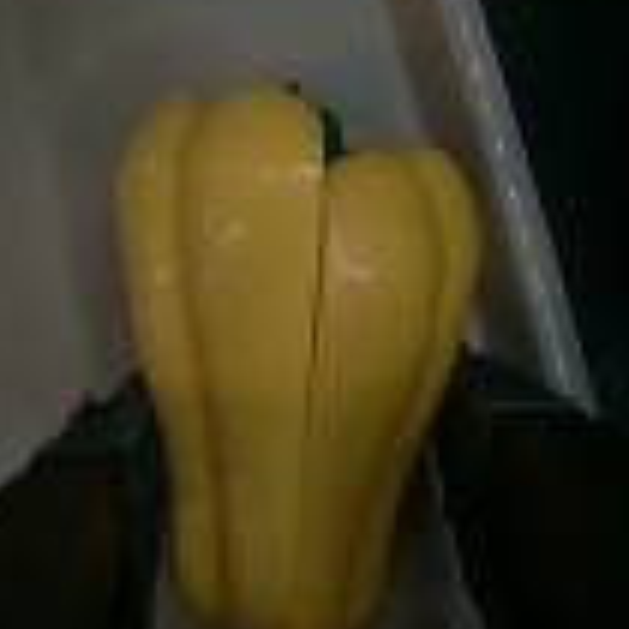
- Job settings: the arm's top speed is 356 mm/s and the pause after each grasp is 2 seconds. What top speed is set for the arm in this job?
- The arm's top speed is set to 356 mm/s.
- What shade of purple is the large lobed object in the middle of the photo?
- It isn't purple; the large lobed object is yellow.
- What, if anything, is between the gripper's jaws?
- A yellow bell pepper, possibly a toy
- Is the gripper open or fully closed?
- Open, at least partly
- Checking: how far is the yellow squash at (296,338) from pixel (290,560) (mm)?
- Roughly 22 millimetres
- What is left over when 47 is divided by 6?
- The remainder is 5, since 6 times 7 is 42.
